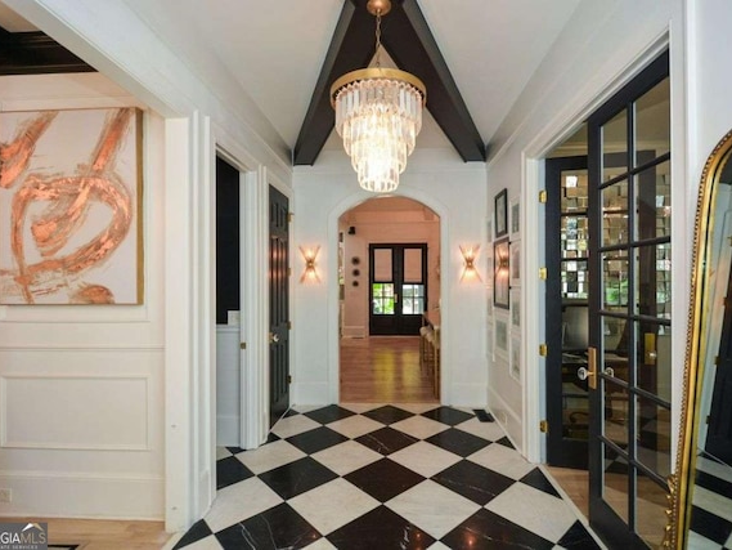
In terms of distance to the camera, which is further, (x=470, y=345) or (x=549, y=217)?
(x=470, y=345)

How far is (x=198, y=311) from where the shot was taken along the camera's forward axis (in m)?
2.24

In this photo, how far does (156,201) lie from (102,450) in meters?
1.56

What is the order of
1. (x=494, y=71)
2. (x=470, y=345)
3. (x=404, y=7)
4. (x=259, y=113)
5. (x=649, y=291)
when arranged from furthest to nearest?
(x=470, y=345) → (x=259, y=113) → (x=494, y=71) → (x=404, y=7) → (x=649, y=291)

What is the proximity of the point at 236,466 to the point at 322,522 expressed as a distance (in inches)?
40.2

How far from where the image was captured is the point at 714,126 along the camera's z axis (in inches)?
44.7

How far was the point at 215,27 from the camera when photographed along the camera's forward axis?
2.20 metres

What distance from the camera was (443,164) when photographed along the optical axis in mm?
4140

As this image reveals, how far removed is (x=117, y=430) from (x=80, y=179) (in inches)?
60.9

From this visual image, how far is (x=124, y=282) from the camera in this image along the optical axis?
7.47ft

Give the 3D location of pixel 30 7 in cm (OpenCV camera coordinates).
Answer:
(-114, -91, 129)

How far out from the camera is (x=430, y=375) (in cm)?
549

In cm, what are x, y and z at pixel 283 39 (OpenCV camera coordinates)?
(-52, -150, 238)

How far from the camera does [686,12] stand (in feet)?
3.99

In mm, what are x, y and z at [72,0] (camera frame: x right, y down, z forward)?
(-1093, -1022, 1415)

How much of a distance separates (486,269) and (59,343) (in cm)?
366

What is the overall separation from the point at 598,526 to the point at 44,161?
3844mm

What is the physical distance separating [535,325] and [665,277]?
135 cm

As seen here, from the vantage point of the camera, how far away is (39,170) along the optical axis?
2.30m

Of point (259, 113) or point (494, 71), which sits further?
point (259, 113)

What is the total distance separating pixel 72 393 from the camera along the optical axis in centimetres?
233

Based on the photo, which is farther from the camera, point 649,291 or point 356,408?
point 356,408

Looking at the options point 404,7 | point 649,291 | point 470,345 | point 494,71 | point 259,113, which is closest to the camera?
point 649,291
